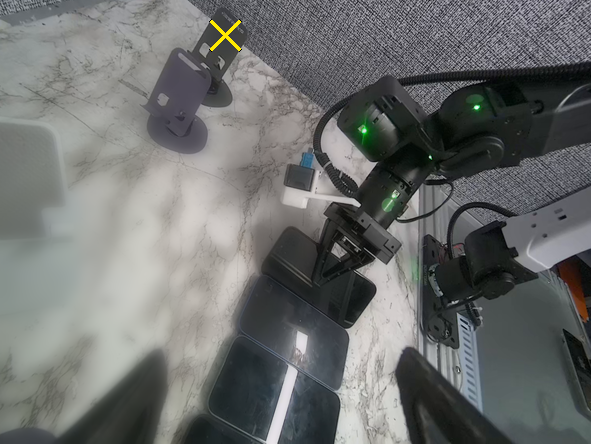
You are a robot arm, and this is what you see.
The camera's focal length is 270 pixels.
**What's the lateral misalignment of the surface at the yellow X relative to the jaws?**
7.8 centimetres left

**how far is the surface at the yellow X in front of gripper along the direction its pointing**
roughly 40.7 centimetres

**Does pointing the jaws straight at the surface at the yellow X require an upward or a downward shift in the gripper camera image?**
up

